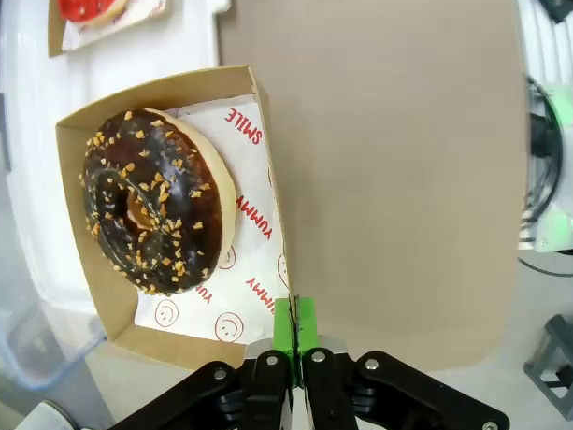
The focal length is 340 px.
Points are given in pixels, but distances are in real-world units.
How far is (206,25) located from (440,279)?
0.306 metres

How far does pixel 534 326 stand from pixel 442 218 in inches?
52.24

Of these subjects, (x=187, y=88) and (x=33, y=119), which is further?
(x=33, y=119)

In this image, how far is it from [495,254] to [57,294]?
1.640ft

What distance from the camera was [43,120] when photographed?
30.3 centimetres

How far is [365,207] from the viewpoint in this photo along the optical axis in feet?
0.928

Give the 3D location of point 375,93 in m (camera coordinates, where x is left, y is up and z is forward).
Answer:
(-0.072, 0.098, 0.255)

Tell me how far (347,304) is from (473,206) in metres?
0.148

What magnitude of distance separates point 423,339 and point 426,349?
1.4cm

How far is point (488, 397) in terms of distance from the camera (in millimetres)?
1229

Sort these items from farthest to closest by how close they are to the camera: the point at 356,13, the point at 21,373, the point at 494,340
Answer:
the point at 494,340 → the point at 356,13 → the point at 21,373

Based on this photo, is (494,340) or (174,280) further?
(494,340)

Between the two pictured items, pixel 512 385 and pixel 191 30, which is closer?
pixel 191 30

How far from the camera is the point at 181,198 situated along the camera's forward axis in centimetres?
13.3

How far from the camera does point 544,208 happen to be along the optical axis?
13.87 inches

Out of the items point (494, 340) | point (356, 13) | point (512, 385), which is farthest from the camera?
point (512, 385)

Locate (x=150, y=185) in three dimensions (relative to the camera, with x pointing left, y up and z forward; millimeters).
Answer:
(57, 12, 134)

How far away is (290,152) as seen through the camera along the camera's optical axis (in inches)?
10.98

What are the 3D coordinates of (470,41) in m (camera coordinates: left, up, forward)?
(-0.155, 0.146, 0.229)

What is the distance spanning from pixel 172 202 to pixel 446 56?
241 mm

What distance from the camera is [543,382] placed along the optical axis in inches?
44.20

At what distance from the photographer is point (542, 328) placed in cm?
110.6

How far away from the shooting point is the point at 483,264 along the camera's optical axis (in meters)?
0.281
